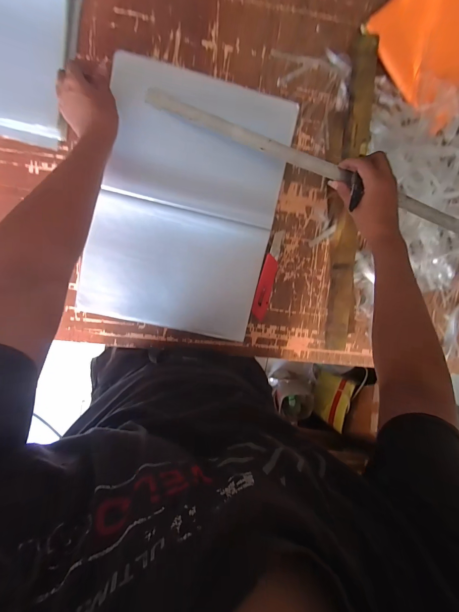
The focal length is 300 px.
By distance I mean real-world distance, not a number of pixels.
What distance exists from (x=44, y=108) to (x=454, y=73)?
0.791 metres

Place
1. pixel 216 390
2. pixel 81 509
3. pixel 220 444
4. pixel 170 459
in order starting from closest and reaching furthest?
pixel 81 509
pixel 170 459
pixel 220 444
pixel 216 390

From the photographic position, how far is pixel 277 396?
1.387m

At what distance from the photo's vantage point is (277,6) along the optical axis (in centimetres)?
54.4

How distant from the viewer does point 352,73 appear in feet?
1.838

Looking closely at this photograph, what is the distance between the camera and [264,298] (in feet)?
1.981

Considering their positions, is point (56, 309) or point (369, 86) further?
point (369, 86)

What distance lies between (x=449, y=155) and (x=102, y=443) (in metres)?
0.761

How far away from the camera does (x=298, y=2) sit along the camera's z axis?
0.545 metres

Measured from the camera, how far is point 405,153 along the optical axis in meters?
0.574

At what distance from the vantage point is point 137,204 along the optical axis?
1.816 feet

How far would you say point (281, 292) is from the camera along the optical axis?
62.1cm

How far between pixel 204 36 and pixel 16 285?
550 mm

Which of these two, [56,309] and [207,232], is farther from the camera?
[207,232]

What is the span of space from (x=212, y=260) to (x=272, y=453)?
401 mm

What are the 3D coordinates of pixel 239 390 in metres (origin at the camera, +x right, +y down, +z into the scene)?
(0.014, 0.117, 0.410)

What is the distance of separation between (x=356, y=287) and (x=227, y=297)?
273 mm

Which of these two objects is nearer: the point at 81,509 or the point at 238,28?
the point at 81,509

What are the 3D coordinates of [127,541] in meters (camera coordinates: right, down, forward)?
(-0.062, 0.144, 0.181)

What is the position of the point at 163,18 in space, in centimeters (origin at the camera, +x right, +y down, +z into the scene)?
(-11.9, -51.3, 53.0)

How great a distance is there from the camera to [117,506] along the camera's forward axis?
0.199m

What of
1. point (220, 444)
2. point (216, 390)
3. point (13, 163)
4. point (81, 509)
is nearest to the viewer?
point (81, 509)

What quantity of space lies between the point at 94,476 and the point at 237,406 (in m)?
0.188
